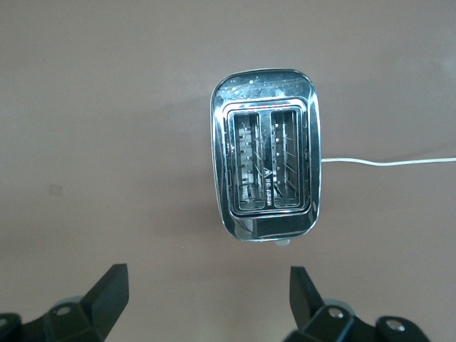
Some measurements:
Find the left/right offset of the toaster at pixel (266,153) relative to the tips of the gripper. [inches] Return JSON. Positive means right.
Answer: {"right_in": 2.5}
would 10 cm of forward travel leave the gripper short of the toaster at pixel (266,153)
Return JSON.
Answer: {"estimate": true}
